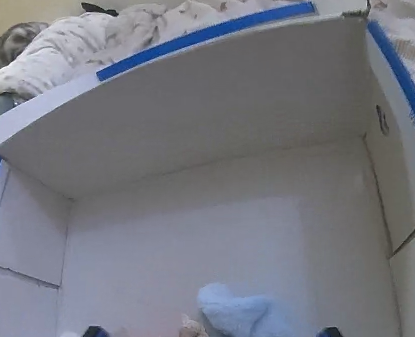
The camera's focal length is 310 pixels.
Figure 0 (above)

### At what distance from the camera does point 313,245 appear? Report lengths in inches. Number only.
8.4

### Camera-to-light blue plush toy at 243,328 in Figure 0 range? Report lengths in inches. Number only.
6.3

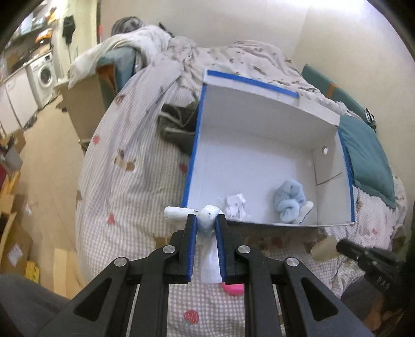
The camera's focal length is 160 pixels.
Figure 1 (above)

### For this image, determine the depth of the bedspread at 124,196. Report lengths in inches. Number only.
11.0

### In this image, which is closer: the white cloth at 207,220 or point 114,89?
white cloth at 207,220

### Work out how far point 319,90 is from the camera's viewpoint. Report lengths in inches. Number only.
39.1

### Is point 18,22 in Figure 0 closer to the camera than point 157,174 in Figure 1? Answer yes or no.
No

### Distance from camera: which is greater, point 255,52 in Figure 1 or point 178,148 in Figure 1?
point 255,52 in Figure 1

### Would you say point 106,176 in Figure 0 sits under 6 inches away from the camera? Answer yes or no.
No

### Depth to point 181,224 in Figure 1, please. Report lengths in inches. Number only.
5.2

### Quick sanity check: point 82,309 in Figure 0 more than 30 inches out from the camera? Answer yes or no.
No

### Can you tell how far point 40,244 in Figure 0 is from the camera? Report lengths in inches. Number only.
11.2

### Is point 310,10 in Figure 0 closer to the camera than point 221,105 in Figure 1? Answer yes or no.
No

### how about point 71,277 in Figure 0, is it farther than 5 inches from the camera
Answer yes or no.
Yes

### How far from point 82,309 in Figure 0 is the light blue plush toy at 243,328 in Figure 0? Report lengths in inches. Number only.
7.3

